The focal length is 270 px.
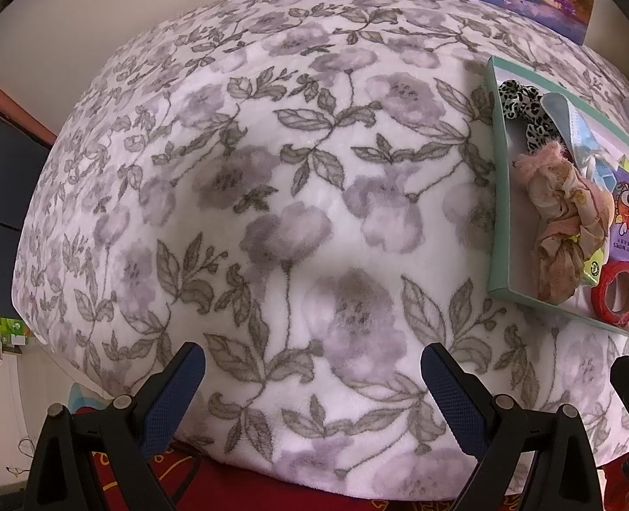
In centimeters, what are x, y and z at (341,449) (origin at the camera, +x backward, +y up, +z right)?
(-14.6, -12.9, 1.8)

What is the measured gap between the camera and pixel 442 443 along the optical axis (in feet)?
0.443

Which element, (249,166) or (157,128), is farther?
(157,128)

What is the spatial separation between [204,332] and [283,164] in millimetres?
144

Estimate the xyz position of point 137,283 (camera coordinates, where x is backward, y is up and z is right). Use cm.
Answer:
(-20.8, -2.4, -16.1)

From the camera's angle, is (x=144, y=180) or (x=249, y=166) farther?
(x=144, y=180)

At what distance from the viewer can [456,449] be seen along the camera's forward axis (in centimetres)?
13.1

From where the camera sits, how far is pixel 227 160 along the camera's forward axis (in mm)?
218

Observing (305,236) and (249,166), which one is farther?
(249,166)

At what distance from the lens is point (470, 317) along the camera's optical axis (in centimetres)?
15.4

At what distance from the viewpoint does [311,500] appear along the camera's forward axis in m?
0.130

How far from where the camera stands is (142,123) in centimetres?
26.5

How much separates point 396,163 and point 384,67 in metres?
0.121

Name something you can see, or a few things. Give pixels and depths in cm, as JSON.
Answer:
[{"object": "tray", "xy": [499, 187], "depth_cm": 15.9}, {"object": "floral blanket", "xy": [268, 187], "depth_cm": 20.3}]

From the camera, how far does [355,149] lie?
0.197 metres

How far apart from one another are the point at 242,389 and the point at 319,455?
7.2cm

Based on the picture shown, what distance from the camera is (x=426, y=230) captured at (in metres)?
0.174

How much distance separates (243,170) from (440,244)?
16.4 cm
